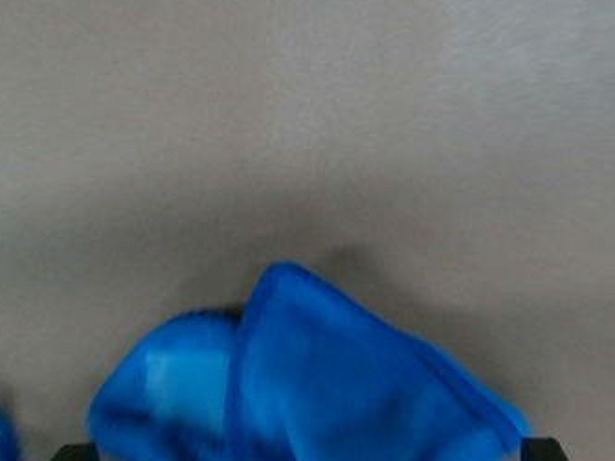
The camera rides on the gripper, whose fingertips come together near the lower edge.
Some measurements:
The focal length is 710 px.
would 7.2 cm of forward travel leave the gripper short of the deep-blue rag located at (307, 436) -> No.
